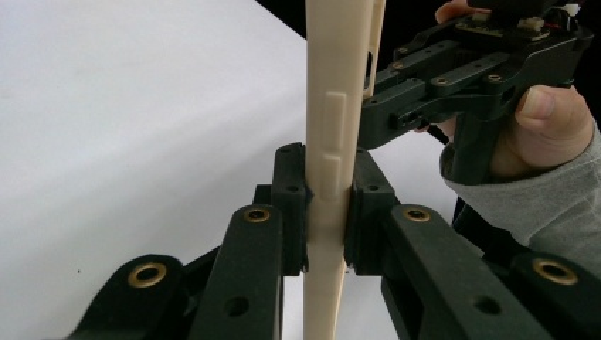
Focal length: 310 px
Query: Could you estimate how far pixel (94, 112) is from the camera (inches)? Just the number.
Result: 9.5
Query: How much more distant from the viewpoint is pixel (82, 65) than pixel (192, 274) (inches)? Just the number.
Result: 7.8
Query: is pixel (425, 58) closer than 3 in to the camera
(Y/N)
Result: N.
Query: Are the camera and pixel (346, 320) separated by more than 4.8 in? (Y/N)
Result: Y.
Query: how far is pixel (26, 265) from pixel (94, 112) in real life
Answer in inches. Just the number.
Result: 5.0
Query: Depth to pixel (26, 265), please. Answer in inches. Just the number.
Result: 6.3
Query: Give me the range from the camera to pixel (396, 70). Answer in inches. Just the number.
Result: 6.5
